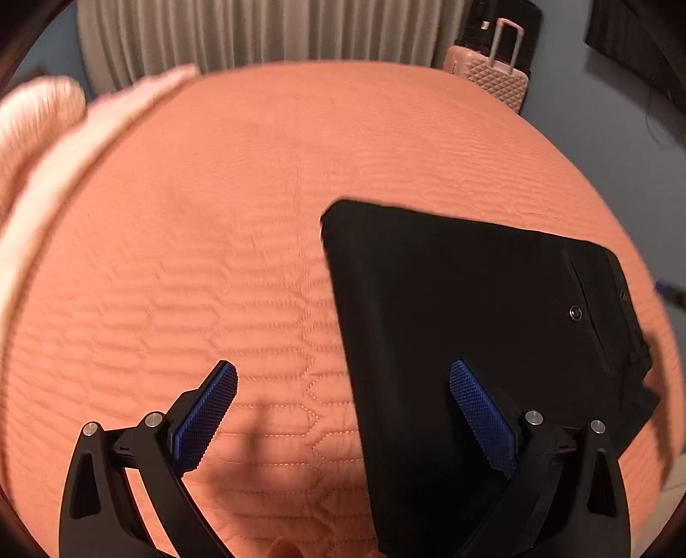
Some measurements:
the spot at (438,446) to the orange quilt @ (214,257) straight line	22.3 centimeters
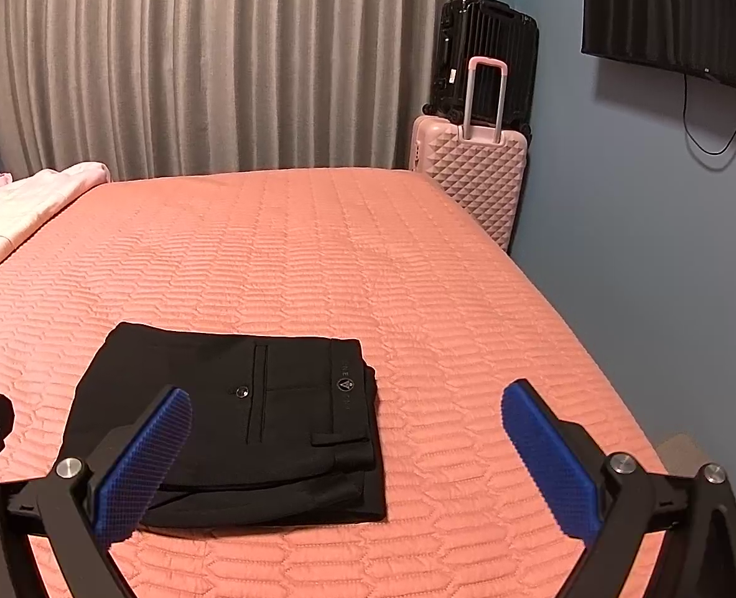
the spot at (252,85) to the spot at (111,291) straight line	118.2 centimeters
